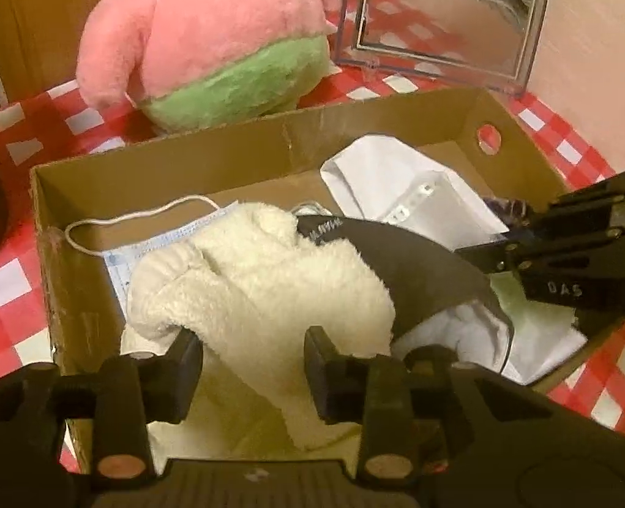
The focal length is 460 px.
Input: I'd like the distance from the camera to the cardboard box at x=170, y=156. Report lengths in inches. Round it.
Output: 10 inches
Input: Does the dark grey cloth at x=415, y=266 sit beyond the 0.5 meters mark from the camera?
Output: nope
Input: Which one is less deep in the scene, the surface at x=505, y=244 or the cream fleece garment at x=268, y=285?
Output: the cream fleece garment at x=268, y=285
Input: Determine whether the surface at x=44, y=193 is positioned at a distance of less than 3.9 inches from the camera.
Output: nope
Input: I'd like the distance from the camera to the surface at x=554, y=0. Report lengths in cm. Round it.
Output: 39 centimeters
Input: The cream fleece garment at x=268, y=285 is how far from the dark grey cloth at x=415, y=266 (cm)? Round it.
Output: 8 centimeters
